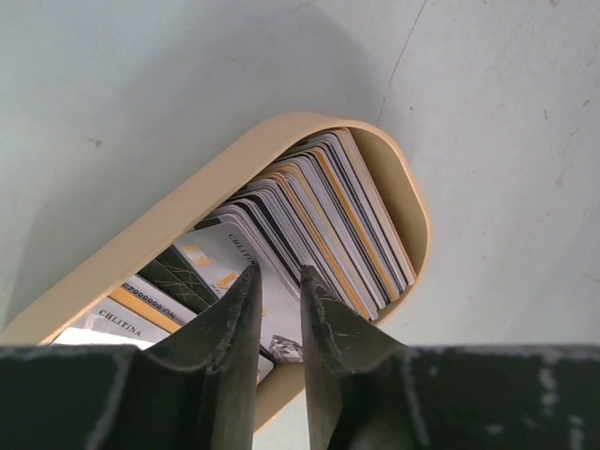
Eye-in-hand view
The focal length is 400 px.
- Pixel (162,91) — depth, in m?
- ~0.153 metres.
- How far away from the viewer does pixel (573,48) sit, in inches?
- ~9.6 inches.
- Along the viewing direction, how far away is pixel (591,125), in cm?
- ~27.7 centimetres.
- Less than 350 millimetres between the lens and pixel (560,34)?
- Yep.
